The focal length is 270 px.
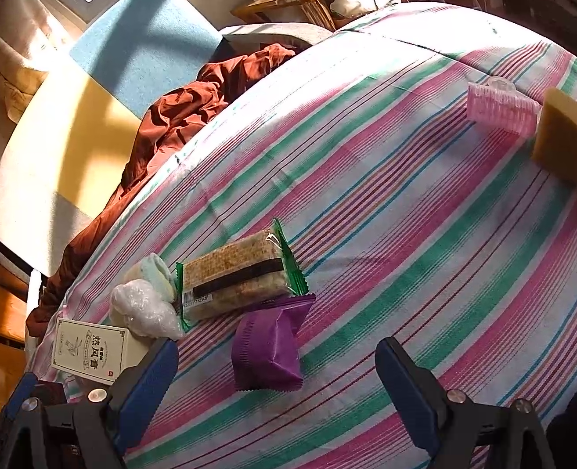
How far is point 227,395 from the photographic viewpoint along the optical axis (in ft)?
0.56

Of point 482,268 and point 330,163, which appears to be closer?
point 482,268

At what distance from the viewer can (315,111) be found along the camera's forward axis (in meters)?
0.27

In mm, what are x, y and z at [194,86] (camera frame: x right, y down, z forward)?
(-192, -318, 486)

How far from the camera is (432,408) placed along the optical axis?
59mm

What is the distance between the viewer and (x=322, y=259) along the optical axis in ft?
0.63

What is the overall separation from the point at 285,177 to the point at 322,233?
0.07m

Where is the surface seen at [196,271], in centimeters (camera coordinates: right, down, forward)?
(-7.6, 3.0, 21.4)

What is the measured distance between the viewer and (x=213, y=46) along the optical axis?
2.279ft

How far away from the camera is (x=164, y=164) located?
0.38 metres

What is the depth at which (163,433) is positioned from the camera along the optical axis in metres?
0.17

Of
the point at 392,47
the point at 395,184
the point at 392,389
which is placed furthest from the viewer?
the point at 392,47

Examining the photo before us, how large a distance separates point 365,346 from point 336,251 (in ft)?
0.23

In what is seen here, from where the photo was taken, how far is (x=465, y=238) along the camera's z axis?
149 millimetres

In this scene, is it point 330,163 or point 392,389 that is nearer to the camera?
point 392,389

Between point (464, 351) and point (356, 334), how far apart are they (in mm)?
70

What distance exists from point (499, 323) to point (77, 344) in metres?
0.33

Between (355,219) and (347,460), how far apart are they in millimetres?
164

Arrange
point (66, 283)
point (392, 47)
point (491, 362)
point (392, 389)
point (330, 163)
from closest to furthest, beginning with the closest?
point (392, 389) < point (491, 362) < point (330, 163) < point (392, 47) < point (66, 283)

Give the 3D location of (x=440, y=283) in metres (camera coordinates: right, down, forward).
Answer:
(0.094, 0.028, 0.145)

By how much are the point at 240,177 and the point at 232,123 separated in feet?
0.37

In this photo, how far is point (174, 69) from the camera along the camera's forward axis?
684 mm
